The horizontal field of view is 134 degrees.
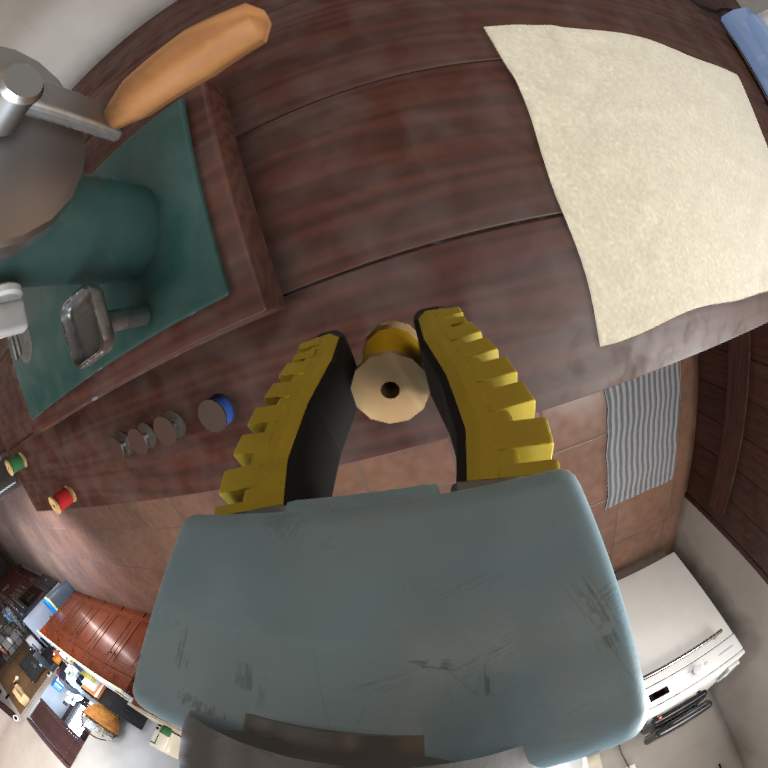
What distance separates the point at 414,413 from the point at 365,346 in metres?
0.048

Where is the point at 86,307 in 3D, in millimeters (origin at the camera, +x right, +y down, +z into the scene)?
(-190, -49, 146)

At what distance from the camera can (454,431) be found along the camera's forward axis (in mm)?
83

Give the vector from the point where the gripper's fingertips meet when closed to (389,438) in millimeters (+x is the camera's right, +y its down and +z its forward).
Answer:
(4, 57, 125)

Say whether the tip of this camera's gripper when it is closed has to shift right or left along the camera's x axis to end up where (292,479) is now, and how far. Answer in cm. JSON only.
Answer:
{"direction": "left", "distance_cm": 2.4}

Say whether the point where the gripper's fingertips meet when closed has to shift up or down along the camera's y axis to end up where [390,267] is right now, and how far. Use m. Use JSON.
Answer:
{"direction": "up", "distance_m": 0.071}

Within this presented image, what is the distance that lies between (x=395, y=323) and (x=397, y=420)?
5.0 centimetres

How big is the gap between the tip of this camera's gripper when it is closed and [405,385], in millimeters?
18

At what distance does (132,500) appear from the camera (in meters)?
0.323

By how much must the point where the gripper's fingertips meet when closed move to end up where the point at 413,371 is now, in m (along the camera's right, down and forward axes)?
(0.011, 0.008, -0.013)

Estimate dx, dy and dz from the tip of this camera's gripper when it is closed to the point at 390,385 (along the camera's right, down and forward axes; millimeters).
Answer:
(2, 13, 3)

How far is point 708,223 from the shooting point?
18.0 centimetres

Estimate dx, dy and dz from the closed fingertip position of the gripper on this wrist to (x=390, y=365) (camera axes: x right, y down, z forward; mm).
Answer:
(2, 6, -14)

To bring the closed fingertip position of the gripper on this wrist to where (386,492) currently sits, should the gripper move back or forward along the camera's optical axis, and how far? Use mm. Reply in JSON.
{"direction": "back", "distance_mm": 80}

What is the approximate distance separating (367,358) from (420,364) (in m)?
0.021

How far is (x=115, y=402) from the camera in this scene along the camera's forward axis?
0.927ft

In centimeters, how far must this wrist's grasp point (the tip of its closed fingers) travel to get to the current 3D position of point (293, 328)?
13.0

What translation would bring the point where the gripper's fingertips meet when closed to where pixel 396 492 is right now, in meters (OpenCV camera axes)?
(0.002, 0.033, -0.081)

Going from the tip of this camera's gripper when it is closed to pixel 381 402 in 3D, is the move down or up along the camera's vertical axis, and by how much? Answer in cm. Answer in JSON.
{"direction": "down", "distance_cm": 2.0}

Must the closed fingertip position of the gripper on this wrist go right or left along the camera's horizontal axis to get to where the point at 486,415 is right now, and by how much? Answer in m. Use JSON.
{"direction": "right", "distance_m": 0.024}
